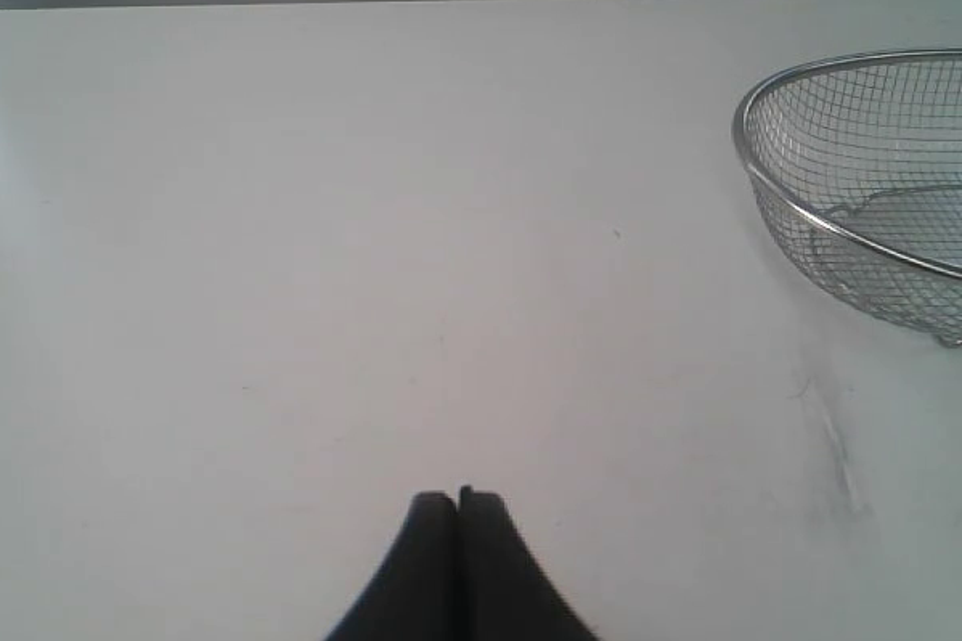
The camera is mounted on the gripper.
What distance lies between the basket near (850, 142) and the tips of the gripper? 41.0 cm
